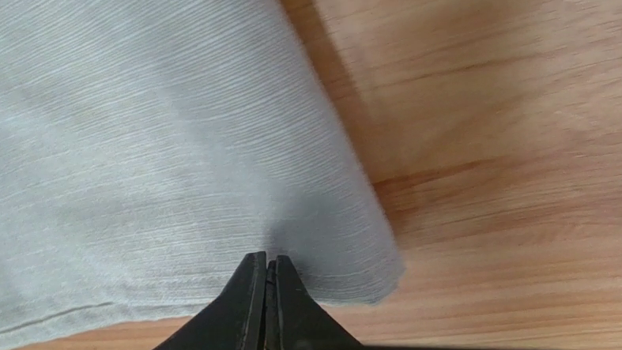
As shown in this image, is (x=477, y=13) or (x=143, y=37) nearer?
(x=477, y=13)

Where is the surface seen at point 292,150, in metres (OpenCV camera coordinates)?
(-0.005, -0.007, 0.140)

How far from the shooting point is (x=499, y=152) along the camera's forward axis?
0.432 ft

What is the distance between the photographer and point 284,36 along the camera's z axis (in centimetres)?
12.8

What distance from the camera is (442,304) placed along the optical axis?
0.530ft

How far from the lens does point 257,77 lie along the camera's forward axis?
13.4 centimetres

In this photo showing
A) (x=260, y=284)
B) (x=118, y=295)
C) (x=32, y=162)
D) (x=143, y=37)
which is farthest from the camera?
(x=118, y=295)

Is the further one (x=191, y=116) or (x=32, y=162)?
(x=32, y=162)

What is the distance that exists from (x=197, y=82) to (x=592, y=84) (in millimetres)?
95

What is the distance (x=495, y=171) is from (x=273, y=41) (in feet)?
0.214

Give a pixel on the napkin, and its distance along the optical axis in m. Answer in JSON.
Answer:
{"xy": [39, 126], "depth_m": 0.166}

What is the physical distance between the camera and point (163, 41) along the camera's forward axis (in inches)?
5.41

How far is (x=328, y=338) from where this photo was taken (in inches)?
3.30

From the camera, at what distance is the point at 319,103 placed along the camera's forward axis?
0.134 meters

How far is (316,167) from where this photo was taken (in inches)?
5.54

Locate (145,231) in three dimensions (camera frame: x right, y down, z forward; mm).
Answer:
(-58, 20, 173)

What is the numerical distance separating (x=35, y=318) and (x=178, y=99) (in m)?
0.148
